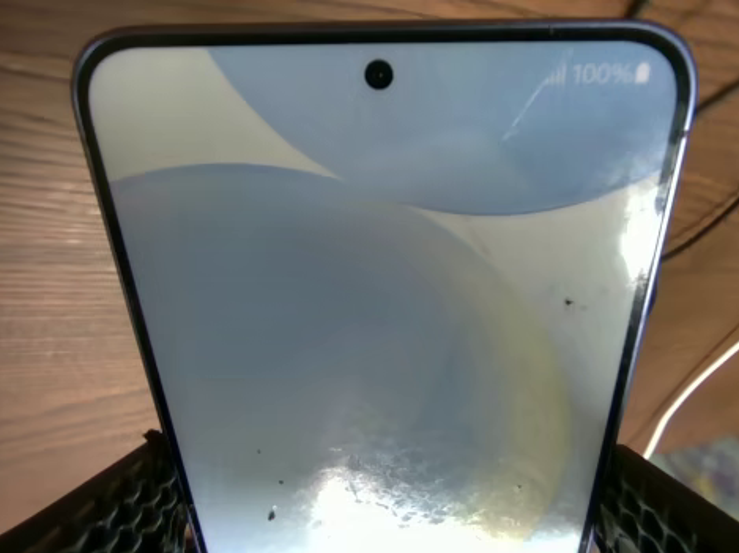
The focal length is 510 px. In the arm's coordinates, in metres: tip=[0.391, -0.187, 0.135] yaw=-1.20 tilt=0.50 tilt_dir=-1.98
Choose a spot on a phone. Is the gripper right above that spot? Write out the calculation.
Phone: at (385, 186)
Where the gripper would land: (392, 465)
Error right in the picture ≈ 0.004 m
Error up in the picture ≈ 0.053 m
Picture right, in the arm's axes = (cos(yaw), sin(yaw)) = (cos(-1.20), sin(-1.20)) = (0.362, -0.932)
Picture up, in the arm's axes = (-sin(yaw), cos(yaw)) = (0.932, 0.362)
Move = error right × picture right + error up × picture up = 0.004 × (0.362, -0.932) + 0.053 × (0.932, 0.362) = (0.051, 0.015) m
Goal = tip + move = (0.391, -0.187) + (0.051, 0.015) = (0.442, -0.172) m
Distance to move = √(0.051² + 0.015²) = 0.053 m
Lined up (within 0.02 m)? 0.053 ≥ 0.02, so no
